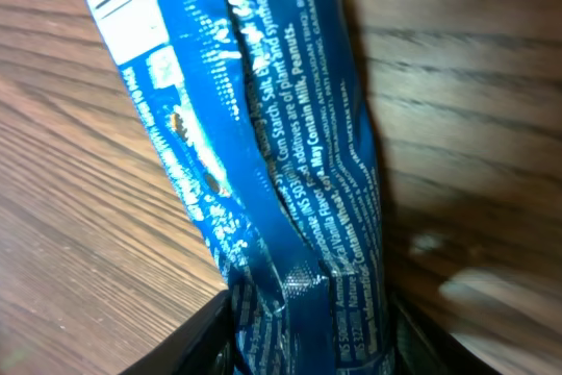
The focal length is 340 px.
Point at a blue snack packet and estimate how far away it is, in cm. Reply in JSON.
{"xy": [237, 67], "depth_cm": 6.5}
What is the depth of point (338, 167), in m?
0.07
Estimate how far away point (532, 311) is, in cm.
8.0
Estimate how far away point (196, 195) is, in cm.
8.0
